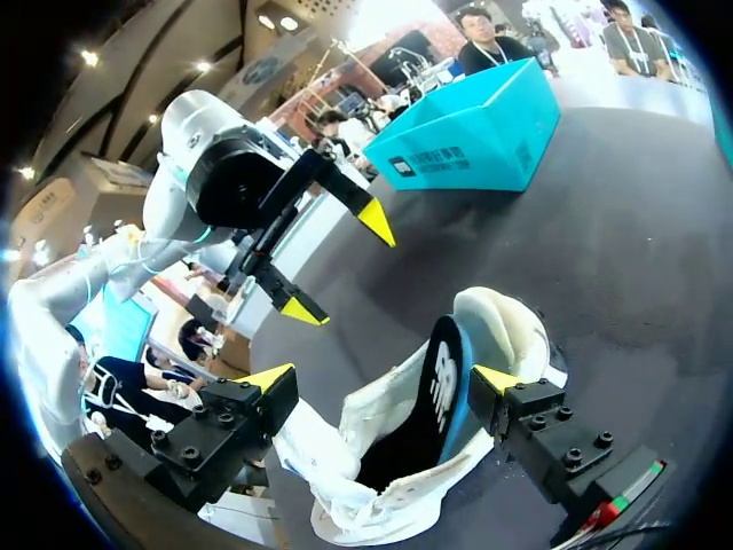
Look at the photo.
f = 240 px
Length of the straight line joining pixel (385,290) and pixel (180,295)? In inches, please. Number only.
172.6
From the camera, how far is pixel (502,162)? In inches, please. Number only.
11.0
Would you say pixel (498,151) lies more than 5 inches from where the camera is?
yep
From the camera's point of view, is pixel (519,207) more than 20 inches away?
nope
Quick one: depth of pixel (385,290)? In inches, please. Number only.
15.2
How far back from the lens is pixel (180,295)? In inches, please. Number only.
119.9
